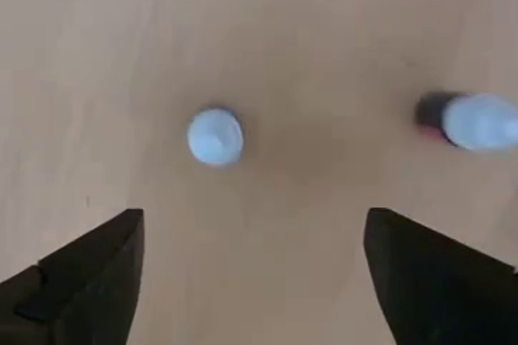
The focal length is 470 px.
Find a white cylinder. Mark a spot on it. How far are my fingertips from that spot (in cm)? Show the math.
Where the fingertips would meet: pixel (242, 230), depth: about 11.0 cm
White cylinder: pixel (485, 125), depth: about 14.1 cm
Ahead = object depth - fingertip depth = 14.1 - 11.0 = 3.1 cm
Right of the fingertips: about 7.8 cm
Down from the fingertips: about -2.6 cm
Distance = sqrt(ahead^2 + right^2 + down^2) = sqrt(3.1^2 + 7.8^2 + (-2.6)^2) = 8.8 cm
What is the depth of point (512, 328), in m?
0.061
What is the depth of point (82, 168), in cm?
18.3
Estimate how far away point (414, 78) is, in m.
0.174
